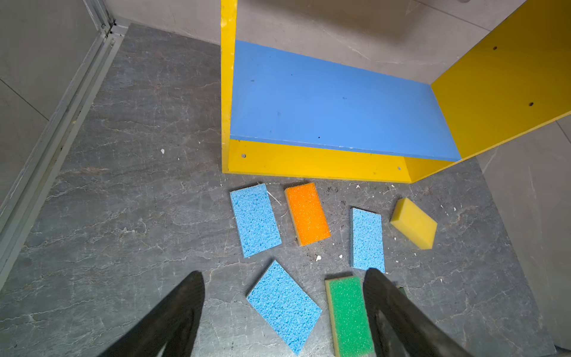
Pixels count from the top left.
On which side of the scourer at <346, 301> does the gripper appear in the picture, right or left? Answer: left
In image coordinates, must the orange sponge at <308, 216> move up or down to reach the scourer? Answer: down
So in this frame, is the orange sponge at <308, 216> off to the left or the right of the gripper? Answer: right
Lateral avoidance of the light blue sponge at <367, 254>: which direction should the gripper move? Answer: left
